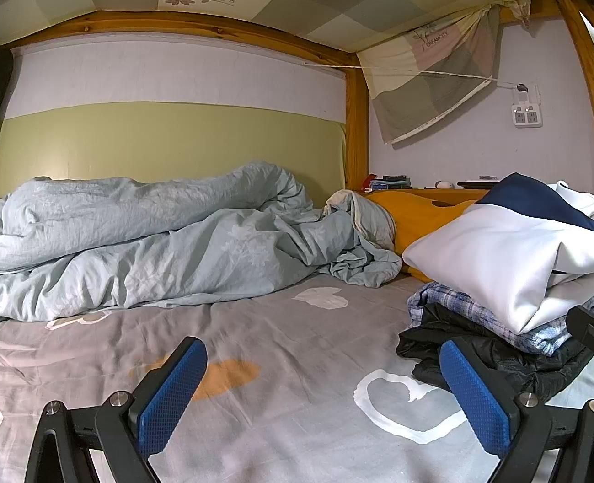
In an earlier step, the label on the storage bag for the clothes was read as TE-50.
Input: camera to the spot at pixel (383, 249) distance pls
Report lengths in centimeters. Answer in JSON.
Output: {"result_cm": 75.6}
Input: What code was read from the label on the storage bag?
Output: The code read from the label was TE-50.
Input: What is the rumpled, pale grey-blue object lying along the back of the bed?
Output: It is a duvet.
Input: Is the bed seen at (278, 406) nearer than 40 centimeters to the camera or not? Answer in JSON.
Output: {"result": true}
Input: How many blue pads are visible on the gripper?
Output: There are two blue pads on the gripper.
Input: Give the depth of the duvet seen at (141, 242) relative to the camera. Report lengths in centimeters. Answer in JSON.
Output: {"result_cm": 50.7}
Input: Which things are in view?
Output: Bed, duvet, folded clothes, hanging cloth, wall socket, wooden posts, gripper
